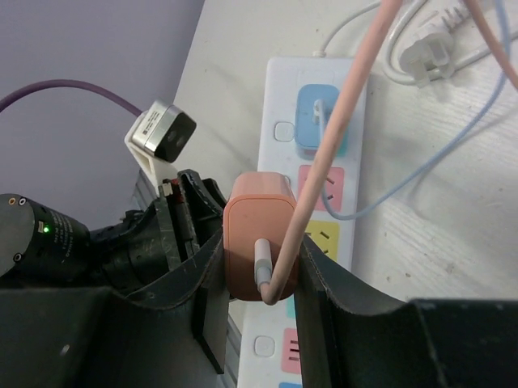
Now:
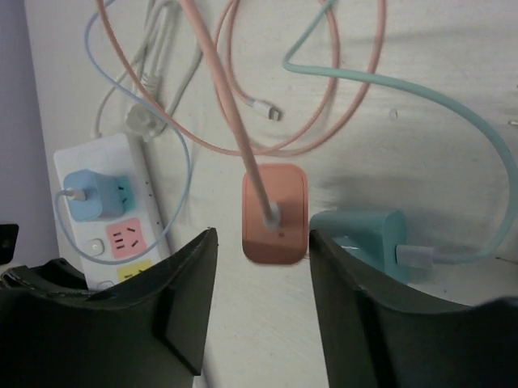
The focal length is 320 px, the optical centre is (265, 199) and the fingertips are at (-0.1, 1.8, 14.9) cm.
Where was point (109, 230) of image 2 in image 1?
[301, 170]
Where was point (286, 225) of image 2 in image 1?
out of view
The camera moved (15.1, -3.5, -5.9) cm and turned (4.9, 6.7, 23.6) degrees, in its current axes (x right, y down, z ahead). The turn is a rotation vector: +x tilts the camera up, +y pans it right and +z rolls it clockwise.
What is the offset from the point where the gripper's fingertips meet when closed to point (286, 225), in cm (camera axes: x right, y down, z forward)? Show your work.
Match in image 1: out of view, so can't triangulate
Estimated depth ≈ 13.1 cm
Right of the camera = (x - centre x) × depth / focal length = (286 - 265) × 13.1 / 320 = 0.9 cm
Down from the camera = (y - centre y) × depth / focal length = (225 - 199) × 13.1 / 320 = 1.1 cm
Offset = (right, down, depth) - fingertips = (0.9, 1.1, 13.1) - (-0.1, 1.8, 14.9) = (1.0, -0.7, -1.8) cm
Between the fingers? no
